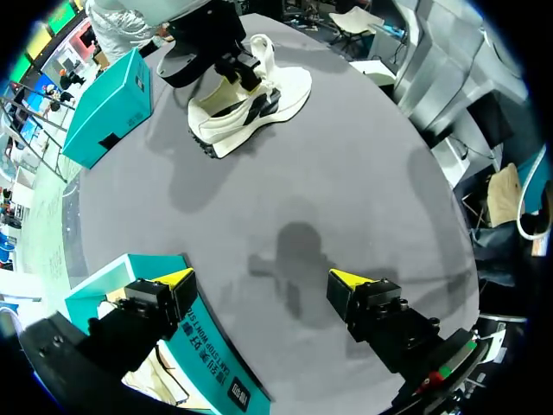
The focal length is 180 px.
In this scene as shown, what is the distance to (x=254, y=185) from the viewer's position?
0.32 metres

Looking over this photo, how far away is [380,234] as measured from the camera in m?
0.29

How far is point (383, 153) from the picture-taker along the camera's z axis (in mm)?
323

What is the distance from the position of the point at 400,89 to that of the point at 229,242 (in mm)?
905

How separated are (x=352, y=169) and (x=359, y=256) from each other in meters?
0.16

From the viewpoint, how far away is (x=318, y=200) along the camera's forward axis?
0.31 metres

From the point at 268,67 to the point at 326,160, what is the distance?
0.674ft

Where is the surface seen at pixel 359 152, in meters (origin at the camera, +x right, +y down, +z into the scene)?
(0.179, -0.109, 0.326)

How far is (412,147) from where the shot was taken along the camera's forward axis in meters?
0.32

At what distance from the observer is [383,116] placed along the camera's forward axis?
0.35m

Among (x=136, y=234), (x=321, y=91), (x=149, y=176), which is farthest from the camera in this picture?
(x=321, y=91)

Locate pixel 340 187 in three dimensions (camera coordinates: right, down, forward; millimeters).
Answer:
(125, -36, 312)

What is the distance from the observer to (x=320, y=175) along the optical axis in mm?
319

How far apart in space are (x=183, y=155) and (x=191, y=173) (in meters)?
0.05

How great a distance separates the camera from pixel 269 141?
13.43 inches

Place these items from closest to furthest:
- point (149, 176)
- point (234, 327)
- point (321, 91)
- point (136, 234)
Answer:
point (234, 327)
point (136, 234)
point (149, 176)
point (321, 91)

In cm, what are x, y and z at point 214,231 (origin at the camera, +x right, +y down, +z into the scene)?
(-9.7, 4.2, 30.5)

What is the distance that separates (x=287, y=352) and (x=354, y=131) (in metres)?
0.45

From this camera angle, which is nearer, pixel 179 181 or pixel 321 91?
pixel 179 181

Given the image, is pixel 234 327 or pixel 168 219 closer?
pixel 234 327

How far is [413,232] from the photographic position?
0.923 feet

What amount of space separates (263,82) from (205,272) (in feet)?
1.13
